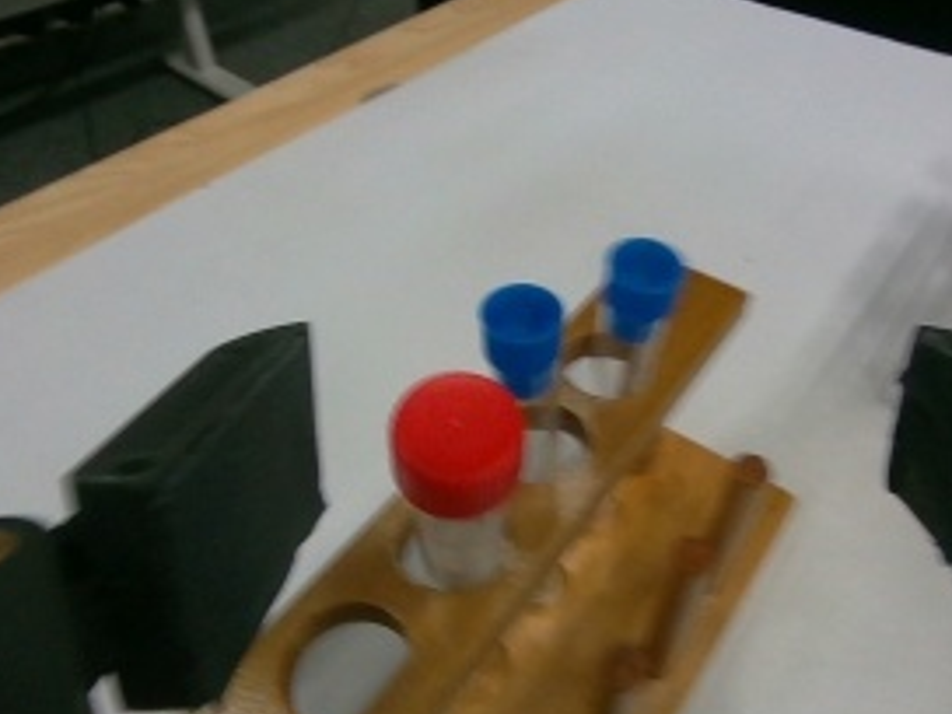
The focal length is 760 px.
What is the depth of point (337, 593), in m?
0.144
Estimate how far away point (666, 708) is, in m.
0.198
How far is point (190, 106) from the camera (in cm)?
168.0
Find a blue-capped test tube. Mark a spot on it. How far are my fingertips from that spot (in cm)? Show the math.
Where the fingertips would meet: at (600, 394), depth: about 11.4 cm
Blue-capped test tube: at (645, 267), depth: about 15.8 cm
Forward = object depth - fingertip depth = 15.8 - 11.4 = 4.4 cm
Right of the fingertips: about 1.3 cm
Down from the fingertips: about -2.3 cm
Straight-line distance = sqrt(forward^2 + right^2 + down^2) = sqrt(4.4^2 + 1.3^2 + (-2.3)^2) = 5.1 cm
